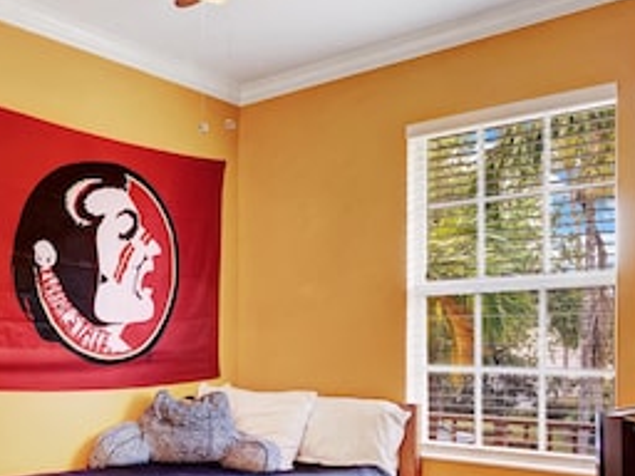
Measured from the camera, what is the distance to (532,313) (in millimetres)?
3667

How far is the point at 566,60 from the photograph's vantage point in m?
3.70

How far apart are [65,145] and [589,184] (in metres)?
2.29

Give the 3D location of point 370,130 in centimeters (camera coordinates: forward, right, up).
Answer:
(412, 23, 53)

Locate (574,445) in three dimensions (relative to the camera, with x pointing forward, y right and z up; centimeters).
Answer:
(348, 107, -90)

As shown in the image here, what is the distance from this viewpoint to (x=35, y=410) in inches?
125

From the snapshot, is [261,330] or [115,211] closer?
[115,211]

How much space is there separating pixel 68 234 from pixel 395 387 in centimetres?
177

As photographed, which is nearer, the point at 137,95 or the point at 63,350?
the point at 63,350

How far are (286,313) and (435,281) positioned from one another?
0.83m

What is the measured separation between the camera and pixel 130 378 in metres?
3.66

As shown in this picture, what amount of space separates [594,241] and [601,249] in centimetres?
4

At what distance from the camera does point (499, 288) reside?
373 centimetres

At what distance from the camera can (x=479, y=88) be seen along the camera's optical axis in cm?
388

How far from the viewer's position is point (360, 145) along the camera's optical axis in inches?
163

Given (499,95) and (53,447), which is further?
(499,95)

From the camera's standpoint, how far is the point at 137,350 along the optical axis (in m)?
3.71

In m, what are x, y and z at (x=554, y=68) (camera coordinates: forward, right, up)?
(3.72, 0.96, 0.70)

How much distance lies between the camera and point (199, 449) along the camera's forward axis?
3.50 metres

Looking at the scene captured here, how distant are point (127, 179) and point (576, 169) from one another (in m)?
2.02

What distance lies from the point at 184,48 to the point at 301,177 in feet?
3.03
